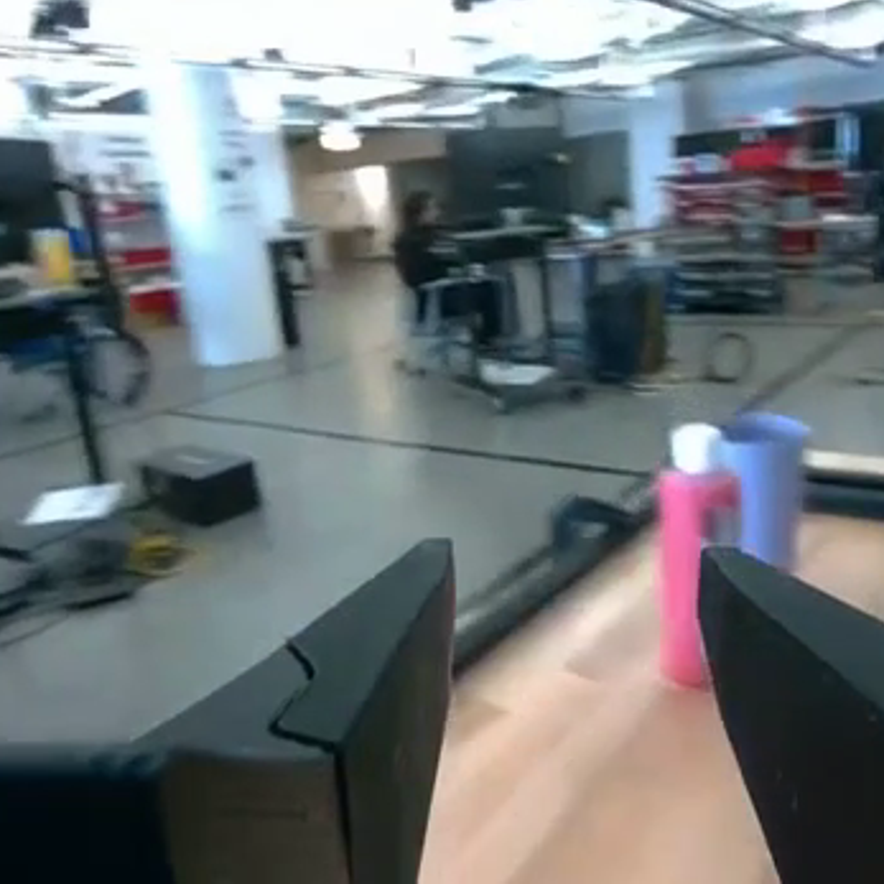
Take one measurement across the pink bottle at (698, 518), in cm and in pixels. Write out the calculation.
Actual size ≈ 15.3 cm
Endpoints: (698, 424), (698, 686)
Size in the image = 686 − 424 = 262 px
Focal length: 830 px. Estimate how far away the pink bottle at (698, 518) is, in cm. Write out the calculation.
Depth = focal length × actual size / size in the image = 830 × 15.3 / 262 = 48.5 cm
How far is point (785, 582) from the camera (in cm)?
9.2
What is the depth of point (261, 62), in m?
4.882
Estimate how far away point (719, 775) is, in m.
0.400
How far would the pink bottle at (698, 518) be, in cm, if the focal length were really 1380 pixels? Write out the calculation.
Depth = focal length × actual size / size in the image = 1380 × 15.3 / 262 = 80.6 cm
